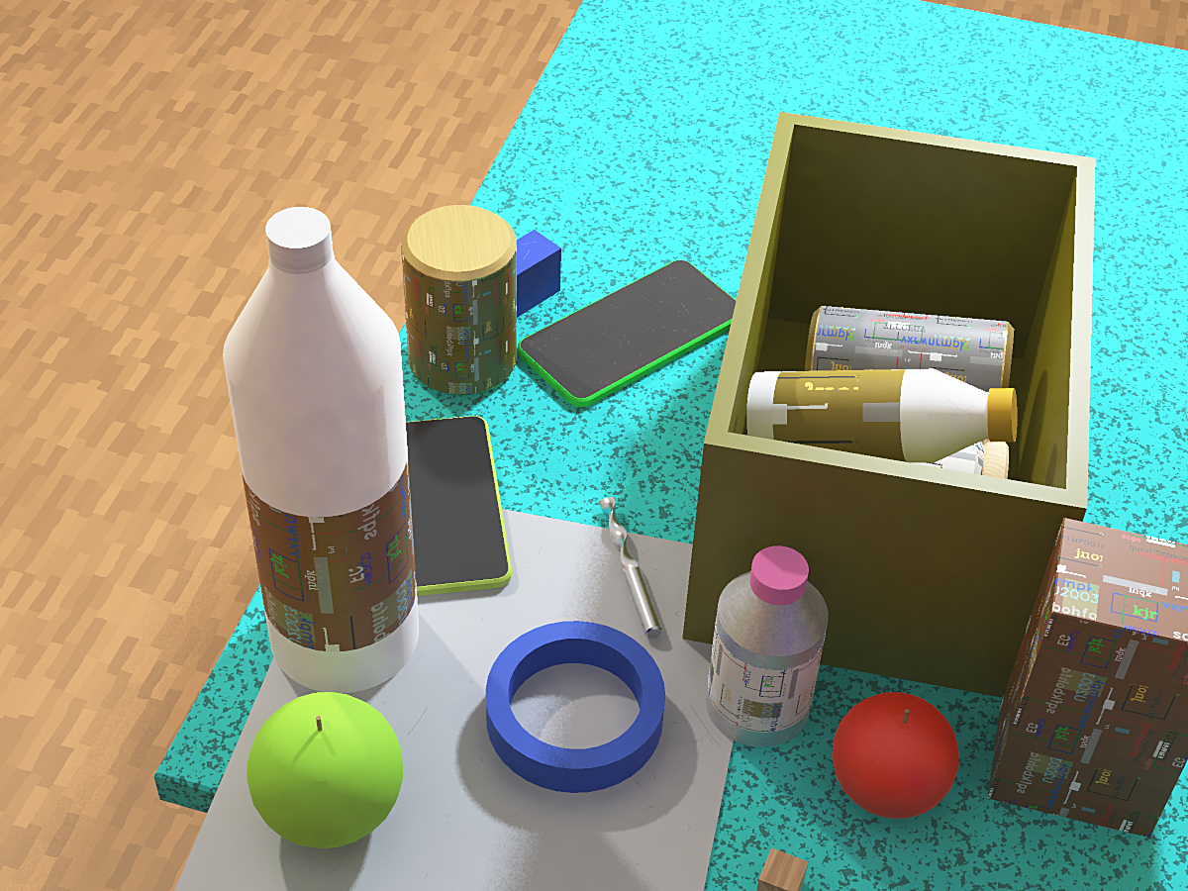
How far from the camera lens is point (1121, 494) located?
3.825 feet

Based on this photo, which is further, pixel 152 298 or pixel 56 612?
pixel 152 298

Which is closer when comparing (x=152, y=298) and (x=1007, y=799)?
(x=1007, y=799)

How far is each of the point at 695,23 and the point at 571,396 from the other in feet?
1.532

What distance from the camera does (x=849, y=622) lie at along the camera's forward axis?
3.377 feet

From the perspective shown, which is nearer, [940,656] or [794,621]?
[794,621]

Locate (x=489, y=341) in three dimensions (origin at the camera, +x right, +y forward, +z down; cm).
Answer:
(-6.8, 117.6, -6.8)

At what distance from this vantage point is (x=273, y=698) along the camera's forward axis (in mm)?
1034

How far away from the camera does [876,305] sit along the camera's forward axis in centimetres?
123.6

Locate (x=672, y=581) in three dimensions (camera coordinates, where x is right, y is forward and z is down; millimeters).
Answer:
(48, 1102, 83)

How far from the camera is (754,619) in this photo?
0.958 m

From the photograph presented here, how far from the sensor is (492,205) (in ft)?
4.422

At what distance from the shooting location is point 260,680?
1.045 meters

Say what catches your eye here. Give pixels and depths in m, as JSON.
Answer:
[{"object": "phone", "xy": [629, 333], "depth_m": 1.244}]

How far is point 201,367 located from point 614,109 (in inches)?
42.71

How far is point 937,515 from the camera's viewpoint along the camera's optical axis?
0.952 metres

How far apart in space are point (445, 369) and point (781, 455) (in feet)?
1.042

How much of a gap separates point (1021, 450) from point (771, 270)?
0.655 feet
